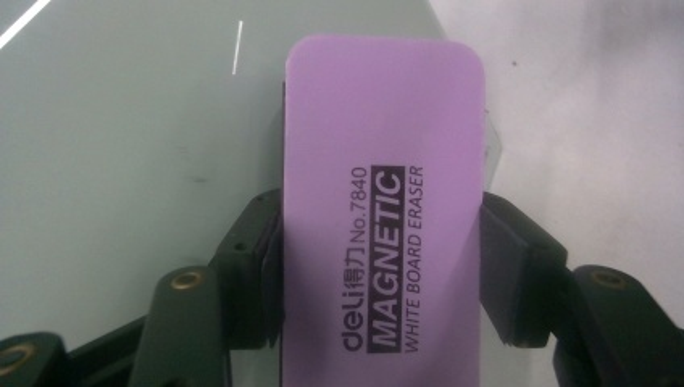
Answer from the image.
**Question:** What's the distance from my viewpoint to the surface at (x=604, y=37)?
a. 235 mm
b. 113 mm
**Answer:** a. 235 mm

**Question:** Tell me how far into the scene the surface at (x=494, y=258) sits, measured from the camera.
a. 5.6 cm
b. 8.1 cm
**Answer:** b. 8.1 cm

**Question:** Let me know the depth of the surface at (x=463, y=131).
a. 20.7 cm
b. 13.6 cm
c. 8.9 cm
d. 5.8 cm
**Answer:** c. 8.9 cm

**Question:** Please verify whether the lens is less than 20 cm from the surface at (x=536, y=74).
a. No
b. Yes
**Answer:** a. No

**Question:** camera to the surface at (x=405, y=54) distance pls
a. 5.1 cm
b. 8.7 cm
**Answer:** b. 8.7 cm

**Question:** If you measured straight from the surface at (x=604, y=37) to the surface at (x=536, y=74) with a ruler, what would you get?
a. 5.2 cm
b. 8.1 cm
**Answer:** a. 5.2 cm

